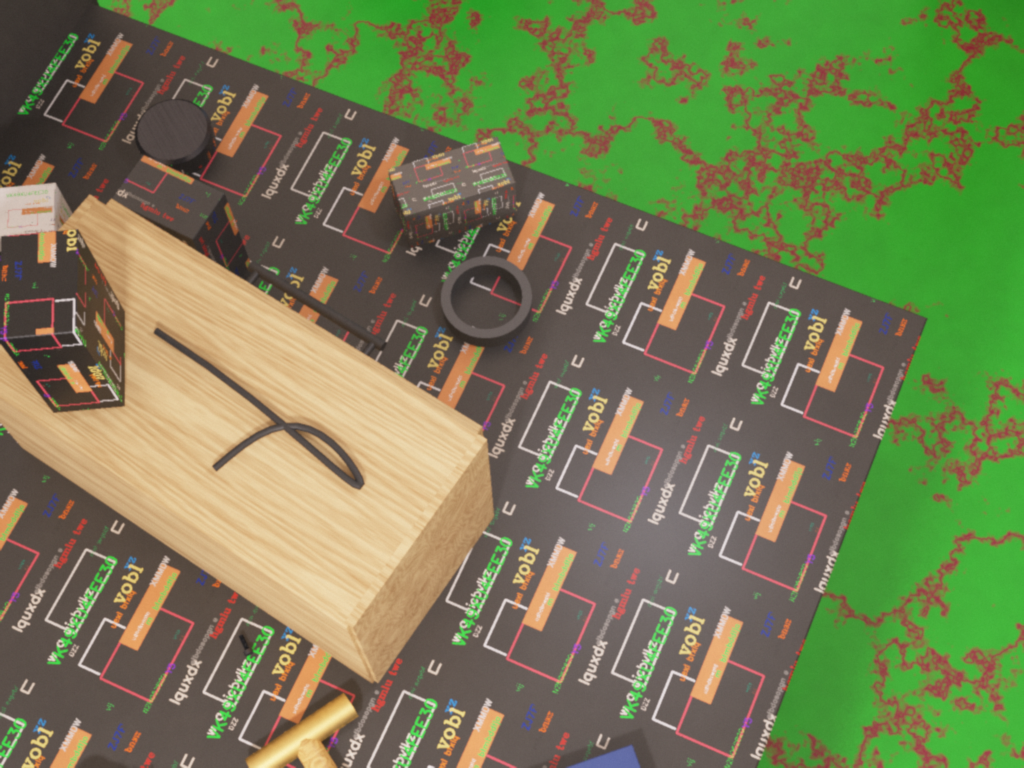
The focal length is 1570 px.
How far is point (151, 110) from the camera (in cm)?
174.4
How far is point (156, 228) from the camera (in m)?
1.489
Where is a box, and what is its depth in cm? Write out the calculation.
Pixel: (453, 192)
Endpoints: (396, 209), (511, 174)
Size in pixels = √((511 - 396)² + (209 - 174)²) = 120 px
Real size ≈ 12.7 cm
Depth = focal length × real size / size in pixels = 1570 × 12.7 / 120 = 166.2 cm
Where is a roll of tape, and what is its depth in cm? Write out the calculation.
Pixel: (479, 269)
Endpoints: (486, 256), (486, 347)
Size in pixels = 347 - 256 = 91 px
Real size ≈ 10.1 cm
Depth = focal length × real size / size in pixels = 1570 × 10.1 / 91 = 174.3 cm
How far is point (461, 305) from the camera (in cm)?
168.3
